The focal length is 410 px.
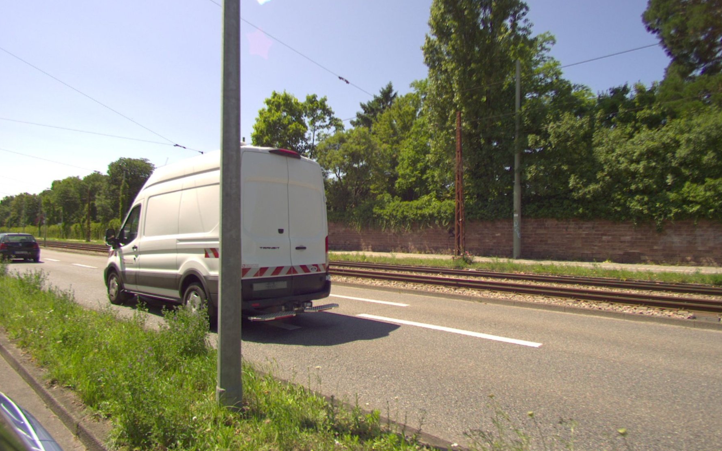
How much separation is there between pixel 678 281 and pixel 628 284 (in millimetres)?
3114

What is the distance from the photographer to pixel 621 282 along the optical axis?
37.3 feet

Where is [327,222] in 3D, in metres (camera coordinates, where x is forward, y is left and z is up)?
(5.70, 0.48, 0.04)

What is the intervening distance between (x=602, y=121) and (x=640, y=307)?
1561 cm

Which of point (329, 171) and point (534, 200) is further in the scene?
point (534, 200)

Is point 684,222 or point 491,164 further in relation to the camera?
point 491,164

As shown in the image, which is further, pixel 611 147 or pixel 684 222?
pixel 611 147

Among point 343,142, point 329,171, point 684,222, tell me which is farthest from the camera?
point 343,142

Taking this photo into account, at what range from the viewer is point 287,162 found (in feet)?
17.2

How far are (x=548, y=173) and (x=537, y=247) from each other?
12.3ft

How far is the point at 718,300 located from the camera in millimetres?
8933

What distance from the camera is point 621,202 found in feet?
61.3

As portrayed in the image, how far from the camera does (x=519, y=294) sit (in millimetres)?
9556

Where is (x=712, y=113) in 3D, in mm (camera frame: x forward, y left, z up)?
(17307, -14580, 4516)

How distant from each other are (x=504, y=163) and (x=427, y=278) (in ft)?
41.5

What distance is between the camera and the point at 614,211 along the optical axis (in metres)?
18.9

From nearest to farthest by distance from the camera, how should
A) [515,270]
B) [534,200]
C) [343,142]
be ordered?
[515,270]
[534,200]
[343,142]

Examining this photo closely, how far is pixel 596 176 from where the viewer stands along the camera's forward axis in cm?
1931

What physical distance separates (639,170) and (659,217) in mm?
2117

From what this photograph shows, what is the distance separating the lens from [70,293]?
29.0 feet

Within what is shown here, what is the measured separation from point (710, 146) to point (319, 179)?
1881cm

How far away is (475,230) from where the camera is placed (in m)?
23.6

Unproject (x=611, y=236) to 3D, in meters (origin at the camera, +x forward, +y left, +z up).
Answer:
(19.29, -11.64, -0.48)
